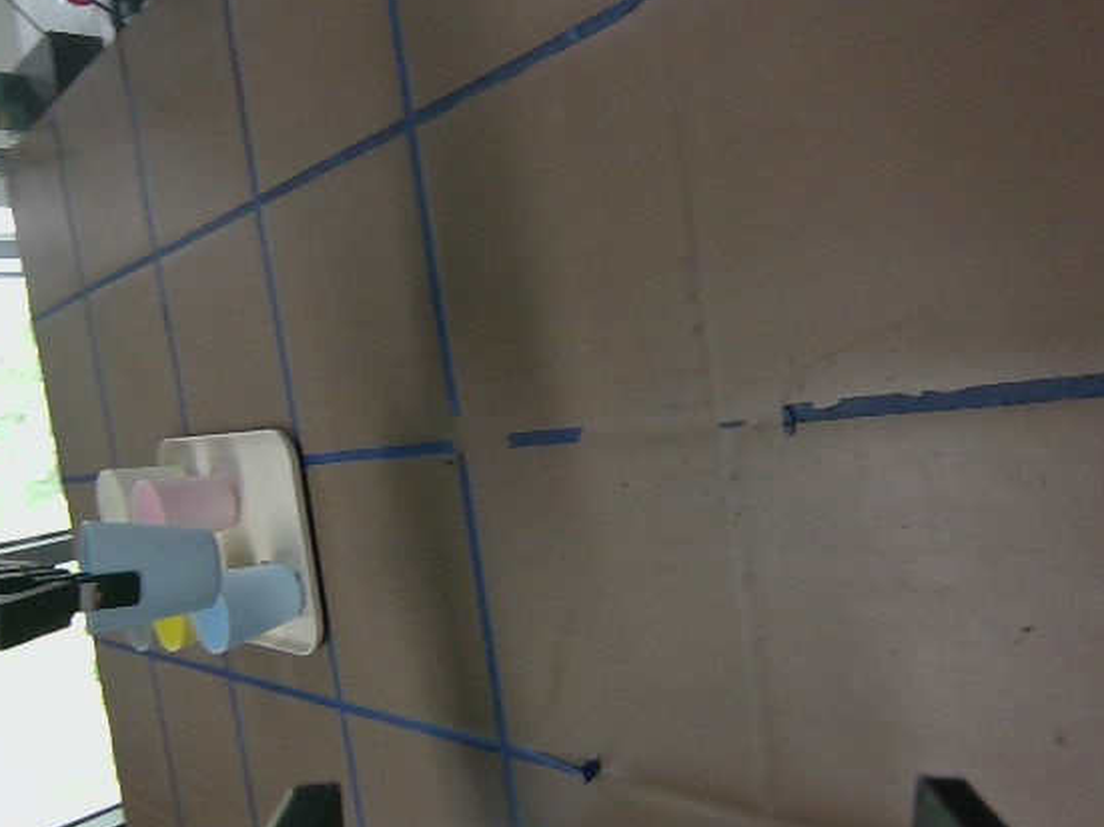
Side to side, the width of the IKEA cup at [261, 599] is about 68 mm.
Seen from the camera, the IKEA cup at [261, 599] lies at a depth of 870 mm.
